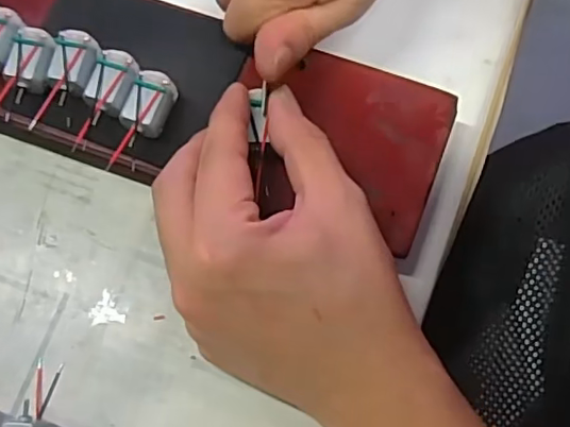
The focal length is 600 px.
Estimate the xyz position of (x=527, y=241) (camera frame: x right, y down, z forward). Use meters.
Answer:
(0.140, 0.018, 0.358)

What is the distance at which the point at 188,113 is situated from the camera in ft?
0.932

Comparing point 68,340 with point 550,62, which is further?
point 550,62

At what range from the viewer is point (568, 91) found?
1312 millimetres

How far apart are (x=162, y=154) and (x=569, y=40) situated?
1255 mm

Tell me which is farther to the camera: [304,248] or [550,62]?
[550,62]

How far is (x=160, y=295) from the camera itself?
28.2 cm

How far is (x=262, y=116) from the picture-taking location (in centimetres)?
26.7

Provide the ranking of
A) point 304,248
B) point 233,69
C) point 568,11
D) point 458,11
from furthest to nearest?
point 568,11 → point 458,11 → point 233,69 → point 304,248

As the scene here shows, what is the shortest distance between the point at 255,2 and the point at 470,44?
12.6cm

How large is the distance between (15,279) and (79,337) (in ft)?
0.140

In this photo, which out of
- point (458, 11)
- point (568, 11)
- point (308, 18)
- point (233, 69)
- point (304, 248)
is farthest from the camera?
point (568, 11)

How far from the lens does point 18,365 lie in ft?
0.884

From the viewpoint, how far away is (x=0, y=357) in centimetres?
27.1

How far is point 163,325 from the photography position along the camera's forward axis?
27.8cm

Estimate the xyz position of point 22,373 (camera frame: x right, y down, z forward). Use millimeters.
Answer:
(-122, 74, 268)

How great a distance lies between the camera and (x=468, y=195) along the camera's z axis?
306 millimetres

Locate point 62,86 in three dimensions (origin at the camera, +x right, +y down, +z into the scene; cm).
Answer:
(-10.1, -5.7, 27.3)

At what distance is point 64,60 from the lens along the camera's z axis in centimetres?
27.4

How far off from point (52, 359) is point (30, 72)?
0.131 metres

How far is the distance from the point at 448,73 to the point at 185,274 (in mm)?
188
